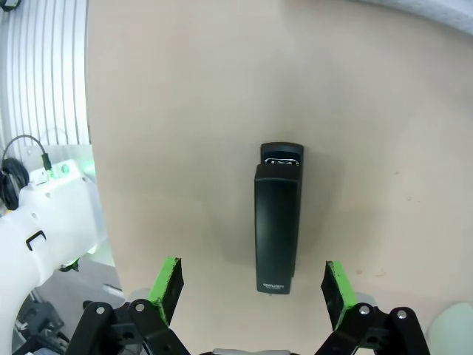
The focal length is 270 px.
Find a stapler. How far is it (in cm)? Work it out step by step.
Position in the image: (277, 221)
Endpoints: (254, 216), (298, 219)
Size in pixels = √((298 - 254)² + (219 - 216)²) = 44 px
Physical size ≈ 2.8 cm
Depth = focal length × physical size / size in pixels = 270 × 2.8 / 44 = 17.2 cm
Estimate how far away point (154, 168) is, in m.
0.230
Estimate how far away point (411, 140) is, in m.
0.174
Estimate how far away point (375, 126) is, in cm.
17.8
